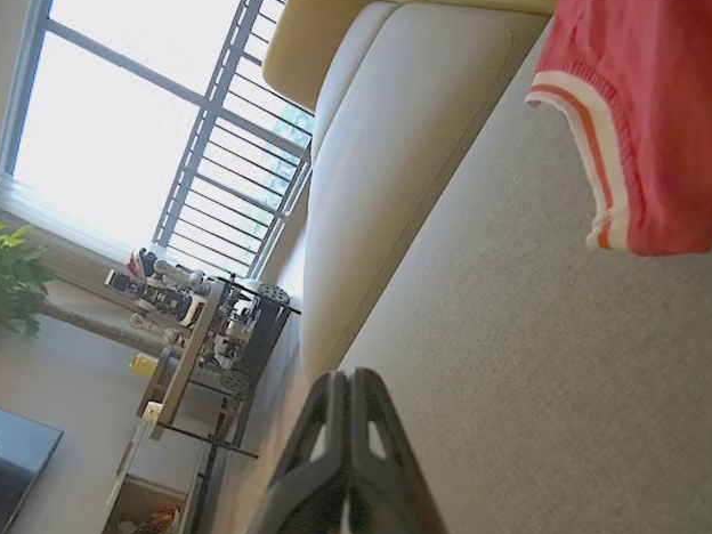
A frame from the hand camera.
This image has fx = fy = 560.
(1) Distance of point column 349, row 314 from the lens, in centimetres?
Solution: 75.7
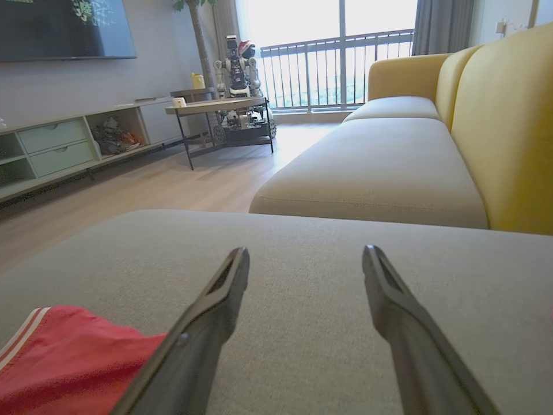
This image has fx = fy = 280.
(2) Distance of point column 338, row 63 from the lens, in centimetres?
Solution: 330.9
